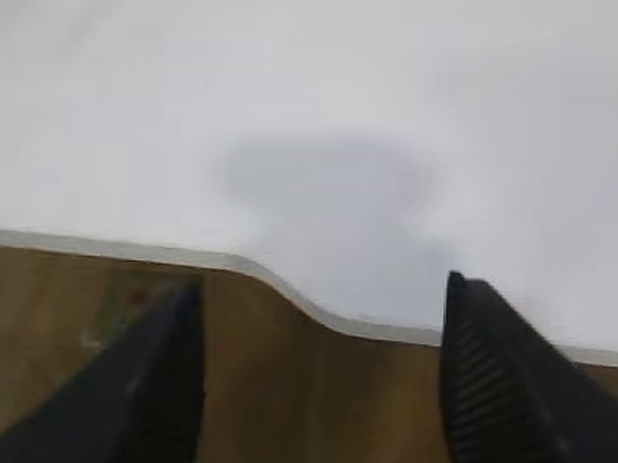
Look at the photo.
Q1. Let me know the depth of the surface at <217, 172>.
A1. 368 millimetres

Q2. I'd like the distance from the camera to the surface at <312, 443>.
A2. 1143 millimetres

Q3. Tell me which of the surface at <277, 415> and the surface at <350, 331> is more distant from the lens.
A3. the surface at <277, 415>

